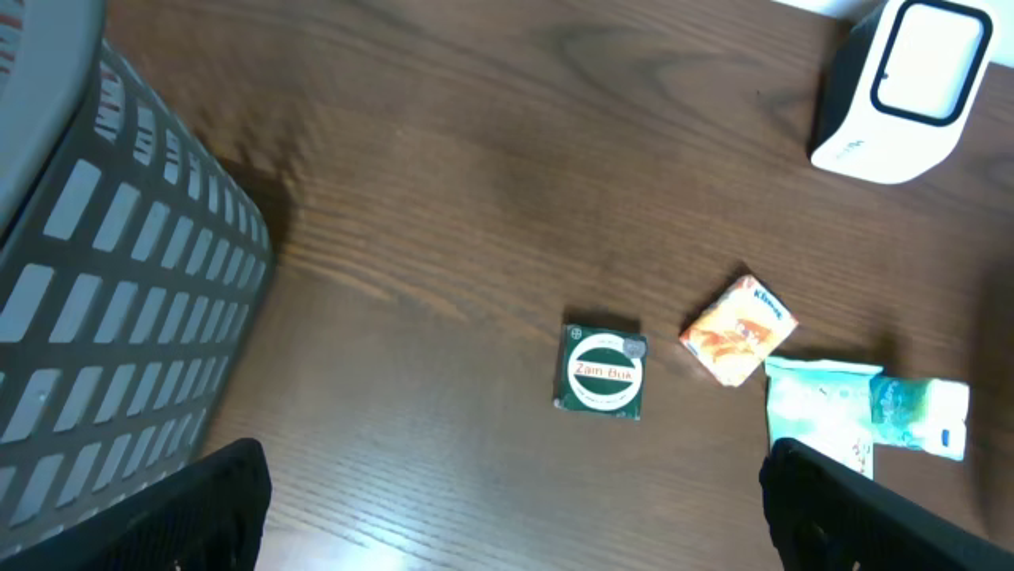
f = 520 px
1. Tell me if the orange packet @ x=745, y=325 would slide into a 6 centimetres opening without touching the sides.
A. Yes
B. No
B
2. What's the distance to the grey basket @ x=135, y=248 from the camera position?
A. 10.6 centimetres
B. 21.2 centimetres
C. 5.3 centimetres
B
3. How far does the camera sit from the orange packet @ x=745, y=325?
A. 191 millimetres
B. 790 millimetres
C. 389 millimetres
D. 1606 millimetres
C
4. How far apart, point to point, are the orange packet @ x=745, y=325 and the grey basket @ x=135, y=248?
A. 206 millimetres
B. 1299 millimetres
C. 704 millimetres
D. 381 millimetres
D
